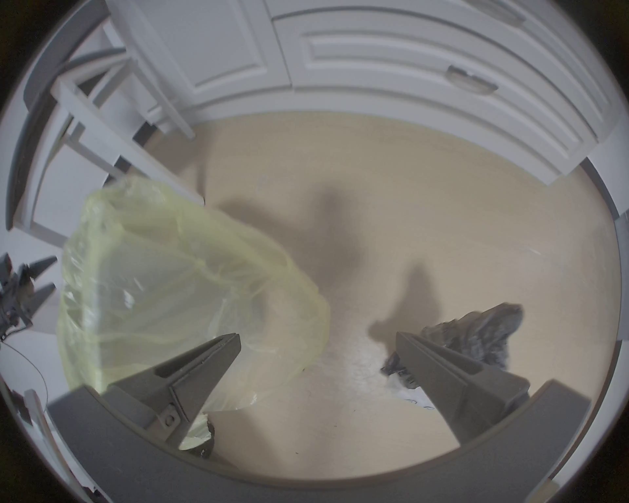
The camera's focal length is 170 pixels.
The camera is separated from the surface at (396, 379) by 19 centimeters.
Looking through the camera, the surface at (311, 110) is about 39 centimeters away.
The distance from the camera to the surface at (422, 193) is 28 centimeters.
